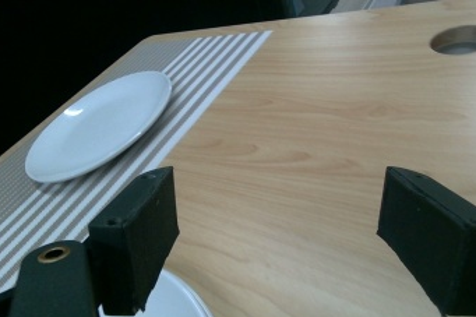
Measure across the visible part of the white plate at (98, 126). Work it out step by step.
Actual span ≈ 19.9 cm
Edge pixels: (29, 176), (168, 77)
Apparent span = sqrt((168 - 29)^2 + (176 - 77)^2) = 171 px
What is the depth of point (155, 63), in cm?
49.5
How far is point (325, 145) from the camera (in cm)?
24.1
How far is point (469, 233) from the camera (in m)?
0.064
